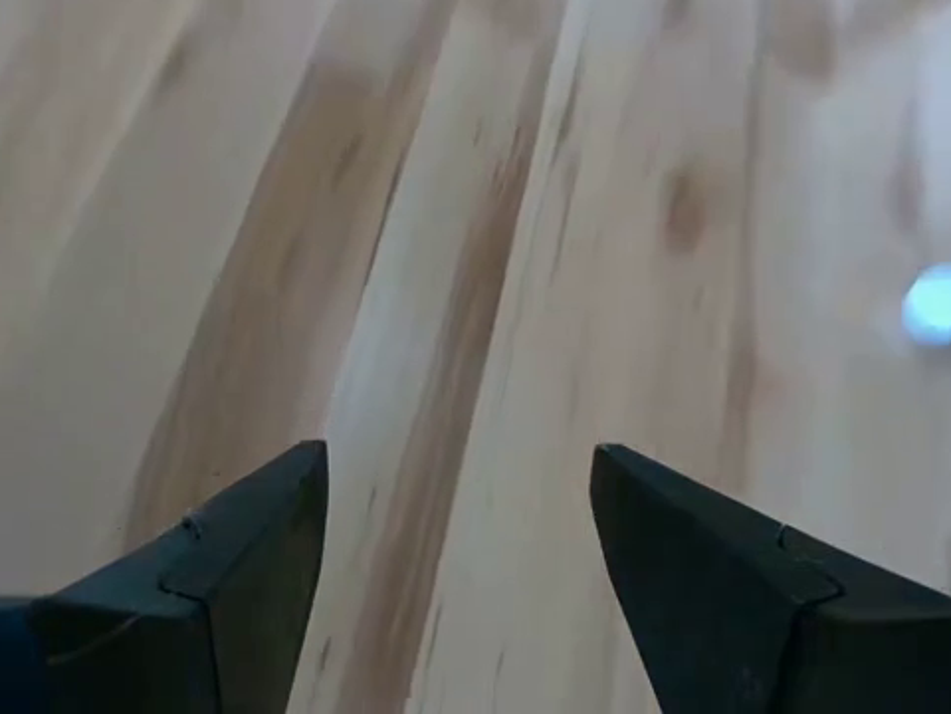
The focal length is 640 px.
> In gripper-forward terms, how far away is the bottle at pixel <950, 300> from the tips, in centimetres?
approx. 14.1 centimetres
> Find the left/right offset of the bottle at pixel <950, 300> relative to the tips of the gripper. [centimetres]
right: 19.5 centimetres
